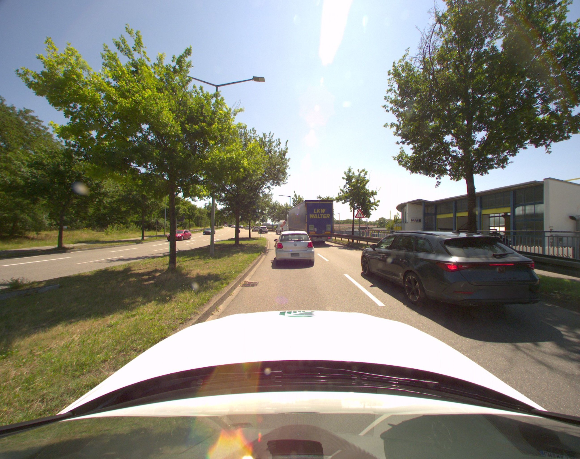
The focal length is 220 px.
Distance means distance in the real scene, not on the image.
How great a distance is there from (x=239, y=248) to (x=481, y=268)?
14.4 m

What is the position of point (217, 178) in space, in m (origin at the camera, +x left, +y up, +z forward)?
(2.44, 1.57, 6.90)

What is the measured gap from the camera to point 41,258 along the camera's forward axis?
13.2 m

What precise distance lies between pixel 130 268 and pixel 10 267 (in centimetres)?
704

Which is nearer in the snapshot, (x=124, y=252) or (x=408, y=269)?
(x=408, y=269)

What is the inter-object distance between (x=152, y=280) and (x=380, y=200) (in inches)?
749

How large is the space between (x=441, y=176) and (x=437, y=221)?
2324 cm

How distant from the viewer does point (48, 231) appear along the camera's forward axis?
27031 millimetres

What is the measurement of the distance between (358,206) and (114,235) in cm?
3348

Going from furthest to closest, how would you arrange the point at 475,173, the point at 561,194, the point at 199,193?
the point at 561,194 > the point at 199,193 > the point at 475,173

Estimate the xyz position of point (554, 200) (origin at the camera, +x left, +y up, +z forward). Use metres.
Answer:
(-20.56, 2.16, 17.11)

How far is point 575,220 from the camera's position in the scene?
17121 mm

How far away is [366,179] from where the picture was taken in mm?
18767

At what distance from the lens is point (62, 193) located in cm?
1688

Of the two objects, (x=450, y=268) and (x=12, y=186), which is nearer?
(x=450, y=268)

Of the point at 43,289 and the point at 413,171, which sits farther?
the point at 413,171

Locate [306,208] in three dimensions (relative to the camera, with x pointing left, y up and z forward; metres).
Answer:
(-1.08, 1.71, 19.14)

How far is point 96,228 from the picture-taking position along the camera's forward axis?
3446 cm

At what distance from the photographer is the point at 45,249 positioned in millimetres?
17827

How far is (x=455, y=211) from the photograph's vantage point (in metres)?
25.7

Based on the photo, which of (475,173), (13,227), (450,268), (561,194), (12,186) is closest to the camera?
(450,268)

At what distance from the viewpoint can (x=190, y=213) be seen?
4964cm

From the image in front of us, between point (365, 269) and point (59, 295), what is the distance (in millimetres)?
7865
